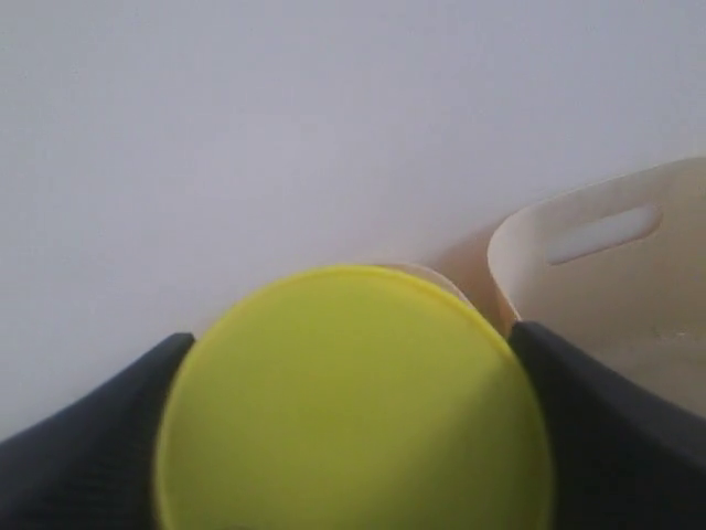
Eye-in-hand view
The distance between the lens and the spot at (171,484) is 93 mm.
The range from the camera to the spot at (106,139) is 228 mm.
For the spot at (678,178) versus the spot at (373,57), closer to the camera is the spot at (373,57).
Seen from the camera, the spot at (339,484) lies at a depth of 95 mm.
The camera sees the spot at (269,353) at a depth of 100 mm.
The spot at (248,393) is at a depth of 98 mm.
